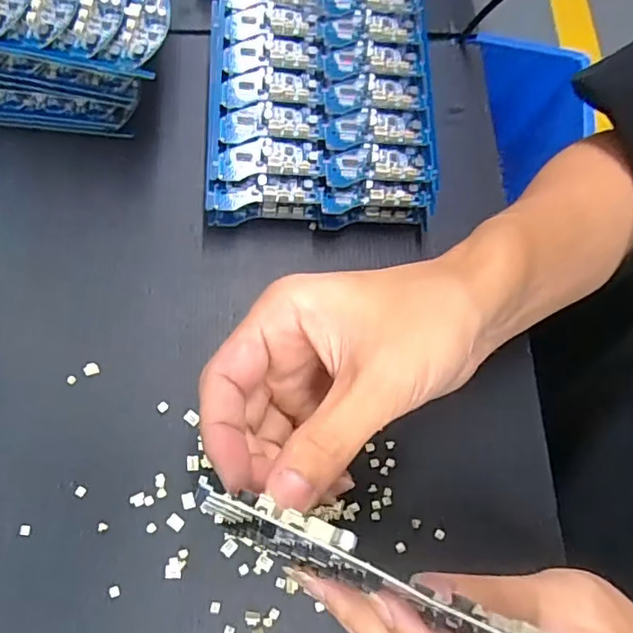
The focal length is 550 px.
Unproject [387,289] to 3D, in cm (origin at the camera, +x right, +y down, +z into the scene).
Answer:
(2.5, -1.0, 20.8)

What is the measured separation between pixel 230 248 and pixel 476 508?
213mm

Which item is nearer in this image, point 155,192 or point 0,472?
point 0,472

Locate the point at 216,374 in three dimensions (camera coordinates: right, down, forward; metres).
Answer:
(-0.037, 0.021, 0.198)

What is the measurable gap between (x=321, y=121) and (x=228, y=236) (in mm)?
92

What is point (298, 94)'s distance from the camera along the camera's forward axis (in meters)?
0.357

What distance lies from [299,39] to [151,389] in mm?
247

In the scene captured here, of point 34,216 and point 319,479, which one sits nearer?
point 319,479

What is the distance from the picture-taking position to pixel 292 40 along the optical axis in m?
0.370

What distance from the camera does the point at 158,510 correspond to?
0.295m

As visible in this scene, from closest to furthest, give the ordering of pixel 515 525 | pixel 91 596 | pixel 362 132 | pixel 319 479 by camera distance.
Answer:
pixel 319 479
pixel 91 596
pixel 515 525
pixel 362 132

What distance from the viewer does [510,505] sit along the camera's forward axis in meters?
0.326

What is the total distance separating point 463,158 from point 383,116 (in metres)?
0.083

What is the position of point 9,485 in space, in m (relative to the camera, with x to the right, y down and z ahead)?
(-0.169, 0.093, 0.284)

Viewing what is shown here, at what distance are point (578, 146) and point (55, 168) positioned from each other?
1.042 ft

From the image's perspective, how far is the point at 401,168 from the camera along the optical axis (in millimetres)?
349

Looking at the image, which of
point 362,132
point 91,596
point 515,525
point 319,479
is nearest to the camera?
point 319,479

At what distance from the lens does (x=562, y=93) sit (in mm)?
1128

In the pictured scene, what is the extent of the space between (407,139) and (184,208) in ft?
0.485

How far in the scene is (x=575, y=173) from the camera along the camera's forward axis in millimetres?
324

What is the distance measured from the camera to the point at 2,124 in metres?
0.344

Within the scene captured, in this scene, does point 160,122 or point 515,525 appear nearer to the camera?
point 515,525

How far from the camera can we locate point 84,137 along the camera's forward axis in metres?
0.354
